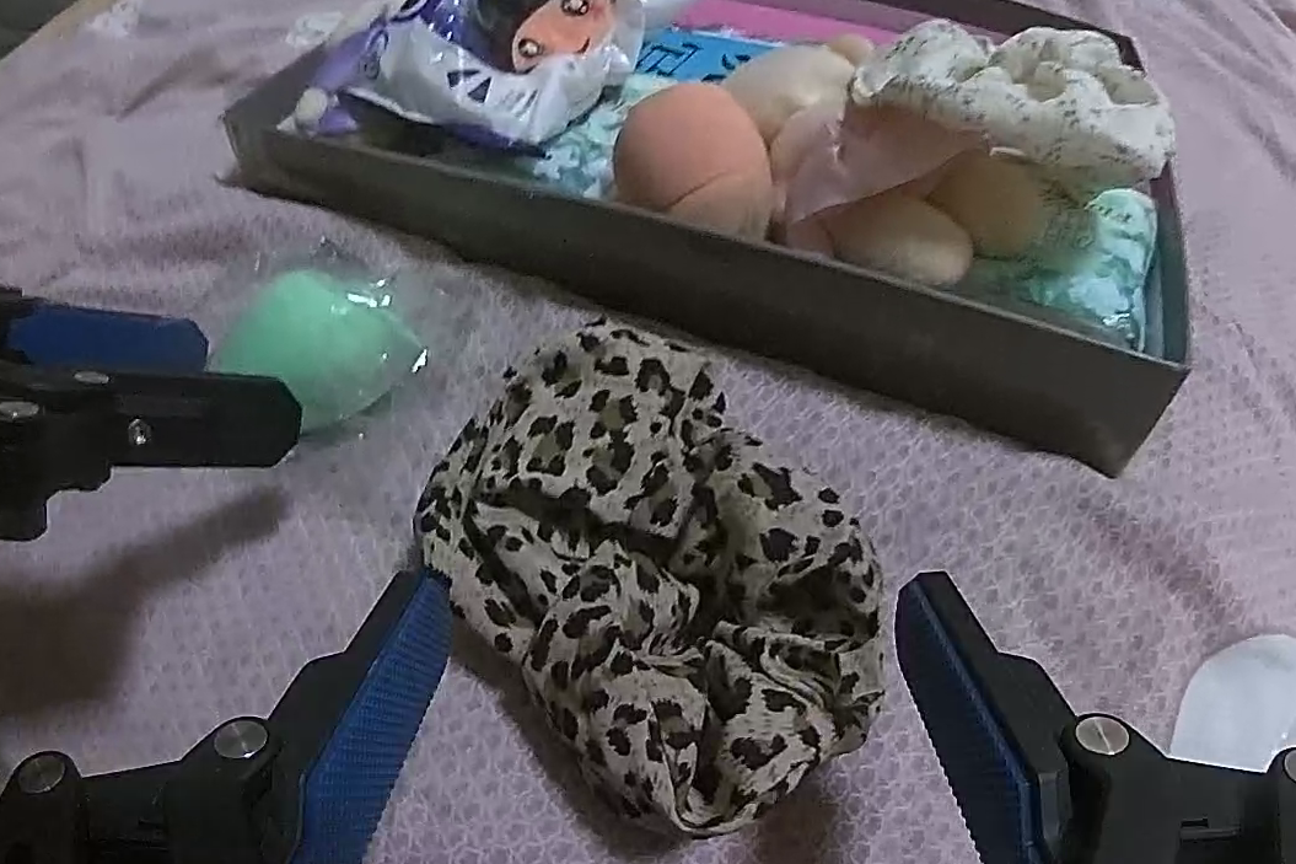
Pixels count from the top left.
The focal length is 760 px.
Rebuilding this photo as paper cutout layers, should the leopard-print scrunchie be placed in front of the doll-face packet @ [521, 33]?

yes

Suppose a gust pushed the pink-and-peach plush rightward in the camera's view. Would that bring it nearer to the doll-face packet @ [521, 33] side to side?

no

If the doll-face packet @ [521, 33] were nudged slightly leftward in the image, would it get farther sideways from the pink-and-peach plush?

yes

